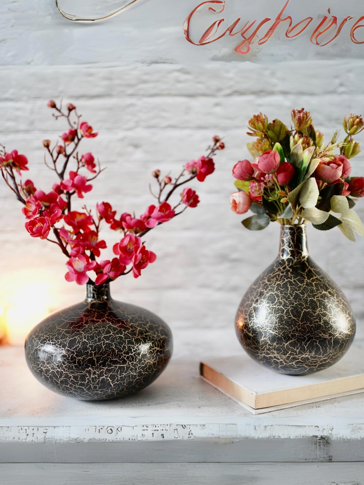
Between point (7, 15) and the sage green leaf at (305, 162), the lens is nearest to the sage green leaf at (305, 162).
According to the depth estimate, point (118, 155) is 109.8 centimeters from the camera.
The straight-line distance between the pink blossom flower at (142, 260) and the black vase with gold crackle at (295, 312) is 21.4 centimeters.
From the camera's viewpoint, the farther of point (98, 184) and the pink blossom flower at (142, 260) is point (98, 184).
